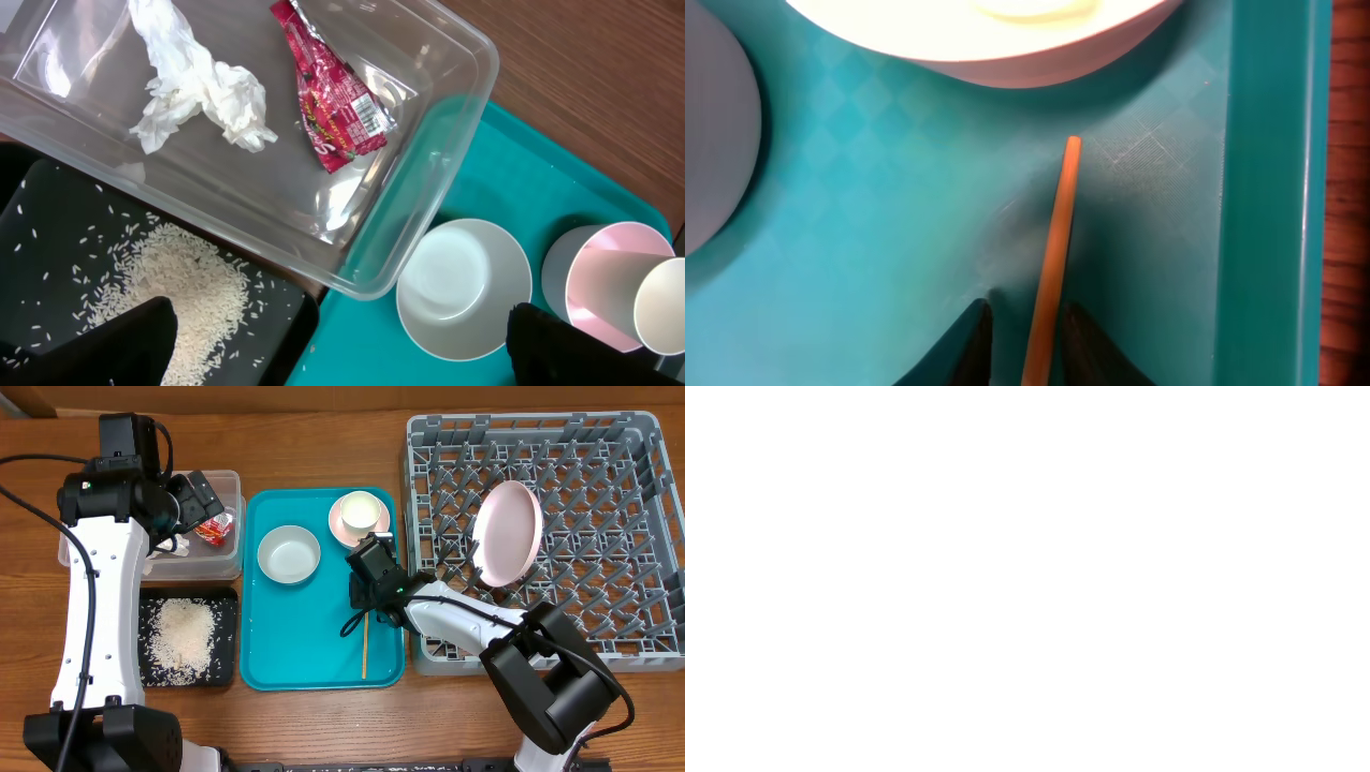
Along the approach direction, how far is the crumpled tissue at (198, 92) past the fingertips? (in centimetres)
17.7cm
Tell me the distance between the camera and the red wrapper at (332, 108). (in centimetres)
28.0cm
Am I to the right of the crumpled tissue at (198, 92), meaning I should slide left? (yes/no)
yes
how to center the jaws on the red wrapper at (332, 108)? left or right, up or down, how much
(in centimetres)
left 0.7cm / up 1.1cm
